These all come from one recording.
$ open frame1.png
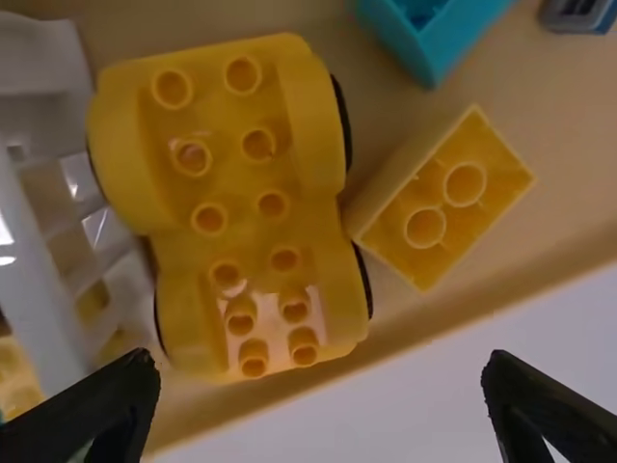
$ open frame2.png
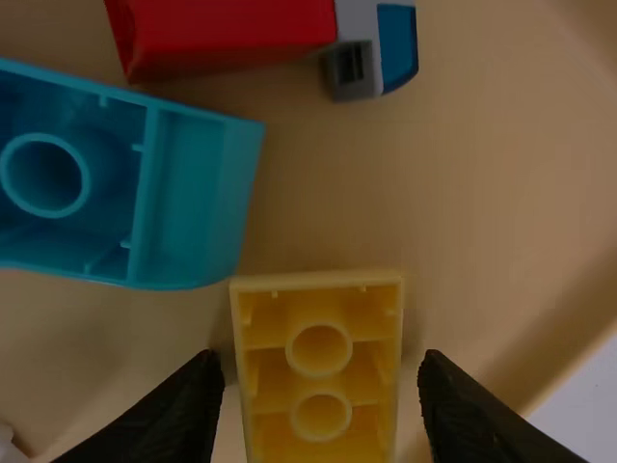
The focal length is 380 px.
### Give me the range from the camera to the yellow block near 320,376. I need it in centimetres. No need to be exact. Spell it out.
Eight centimetres.

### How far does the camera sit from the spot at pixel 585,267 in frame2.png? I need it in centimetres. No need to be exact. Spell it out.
Nine centimetres.

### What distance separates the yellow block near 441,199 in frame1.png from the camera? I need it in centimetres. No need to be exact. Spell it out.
Eleven centimetres.

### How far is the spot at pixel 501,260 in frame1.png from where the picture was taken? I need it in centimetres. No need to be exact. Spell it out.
Fourteen centimetres.

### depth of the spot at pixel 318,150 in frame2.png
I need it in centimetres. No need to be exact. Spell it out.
Eight centimetres.

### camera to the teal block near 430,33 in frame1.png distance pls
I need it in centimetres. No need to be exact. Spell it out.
Nine centimetres.

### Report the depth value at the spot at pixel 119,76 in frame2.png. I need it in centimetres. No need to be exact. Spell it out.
Seven centimetres.

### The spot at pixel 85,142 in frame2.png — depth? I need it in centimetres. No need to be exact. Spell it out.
Six centimetres.

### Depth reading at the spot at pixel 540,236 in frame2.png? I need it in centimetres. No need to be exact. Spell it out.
Nine centimetres.

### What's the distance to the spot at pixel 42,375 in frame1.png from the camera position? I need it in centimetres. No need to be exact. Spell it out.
Seven centimetres.

